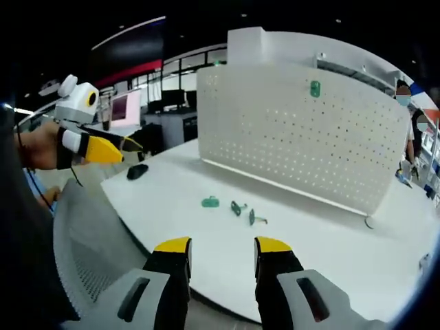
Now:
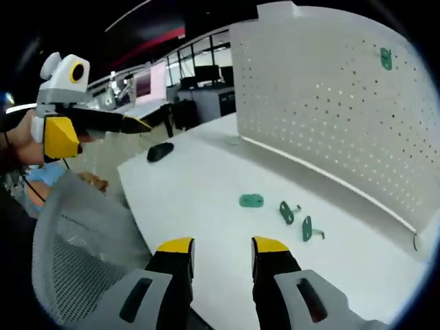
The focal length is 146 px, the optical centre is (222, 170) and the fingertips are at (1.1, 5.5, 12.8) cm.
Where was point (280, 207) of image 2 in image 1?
[231, 206]
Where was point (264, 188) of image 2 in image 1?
[219, 193]
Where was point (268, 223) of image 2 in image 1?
[224, 218]
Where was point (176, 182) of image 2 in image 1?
[153, 194]
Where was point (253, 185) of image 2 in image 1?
[211, 193]
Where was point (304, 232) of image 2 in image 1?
[250, 220]
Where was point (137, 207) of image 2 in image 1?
[125, 213]
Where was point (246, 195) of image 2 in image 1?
[206, 199]
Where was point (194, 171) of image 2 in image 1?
[167, 186]
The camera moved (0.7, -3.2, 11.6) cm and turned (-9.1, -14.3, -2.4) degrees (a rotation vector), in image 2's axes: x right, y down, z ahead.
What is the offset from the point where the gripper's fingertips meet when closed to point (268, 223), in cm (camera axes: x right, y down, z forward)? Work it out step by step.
Match in image 1: (224, 218)
Lens distortion: too large to triangulate
Estimated depth ≈ 22.7 cm
Right of the camera ≈ 7.7 cm
Down from the camera ≈ 9.0 cm
From the fingertips = (right, down, depth) - fingertips = (7.7, 9.0, 22.7) - (1.1, 5.5, 12.8) = (6.6, 3.5, 9.9) cm
Between the fingers? no
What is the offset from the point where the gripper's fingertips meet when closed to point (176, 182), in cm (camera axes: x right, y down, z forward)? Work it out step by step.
Match in image 1: (153, 194)
Lens distortion: too large to triangulate
Estimated depth ≈ 33.3 cm
Right of the camera ≈ -11.0 cm
Down from the camera ≈ 2.9 cm
From the fingertips = (right, down, depth) - fingertips = (-11.0, 2.9, 33.3) - (1.1, 5.5, 12.8) = (-12.1, -2.6, 20.5) cm
Between the fingers? no
